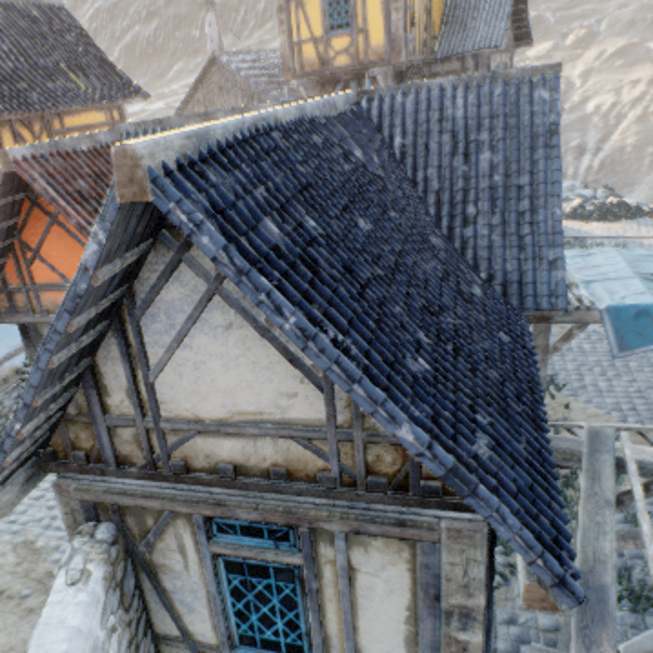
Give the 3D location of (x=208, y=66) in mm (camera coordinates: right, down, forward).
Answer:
(-6332, -13527, 30704)

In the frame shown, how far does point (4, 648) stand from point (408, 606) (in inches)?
243

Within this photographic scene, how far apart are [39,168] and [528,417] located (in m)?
7.78

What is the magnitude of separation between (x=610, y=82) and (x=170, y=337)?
261 ft

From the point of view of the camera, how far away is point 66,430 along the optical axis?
5369mm

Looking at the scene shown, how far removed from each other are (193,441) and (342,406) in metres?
1.45

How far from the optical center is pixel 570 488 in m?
10.2

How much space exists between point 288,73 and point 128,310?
17524 mm

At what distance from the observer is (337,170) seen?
6507 millimetres

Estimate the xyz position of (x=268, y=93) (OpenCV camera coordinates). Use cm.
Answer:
(-313, -1177, 3023)

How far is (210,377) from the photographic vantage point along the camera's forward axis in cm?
478

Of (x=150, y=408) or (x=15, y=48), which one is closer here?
(x=150, y=408)

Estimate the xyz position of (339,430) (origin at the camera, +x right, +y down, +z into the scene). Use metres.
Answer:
(0.08, 0.84, 4.70)

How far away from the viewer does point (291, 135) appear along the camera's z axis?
592 cm

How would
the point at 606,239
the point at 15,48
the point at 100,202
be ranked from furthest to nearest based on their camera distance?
1. the point at 606,239
2. the point at 15,48
3. the point at 100,202

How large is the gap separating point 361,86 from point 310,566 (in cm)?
1938

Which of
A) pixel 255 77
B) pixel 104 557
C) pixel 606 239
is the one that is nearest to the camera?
pixel 104 557

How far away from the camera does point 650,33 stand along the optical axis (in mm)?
79042

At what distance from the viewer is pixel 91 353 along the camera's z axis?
489cm

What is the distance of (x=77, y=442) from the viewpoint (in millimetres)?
5402

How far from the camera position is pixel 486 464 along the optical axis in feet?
13.5

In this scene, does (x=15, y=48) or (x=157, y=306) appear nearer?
(x=157, y=306)

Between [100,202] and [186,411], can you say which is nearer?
[186,411]
